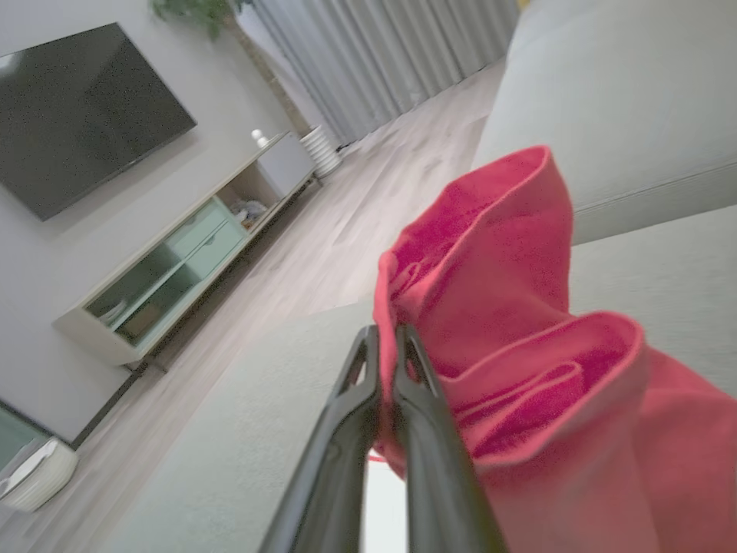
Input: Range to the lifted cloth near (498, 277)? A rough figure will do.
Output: ~0.12 m.
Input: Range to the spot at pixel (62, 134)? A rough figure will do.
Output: ~1.99 m.
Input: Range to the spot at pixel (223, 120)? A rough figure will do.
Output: ~2.96 m.
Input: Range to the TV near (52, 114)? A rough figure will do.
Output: ~1.98 m.
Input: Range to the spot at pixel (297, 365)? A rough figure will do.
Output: ~0.47 m.
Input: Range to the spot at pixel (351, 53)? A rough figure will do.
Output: ~3.53 m.
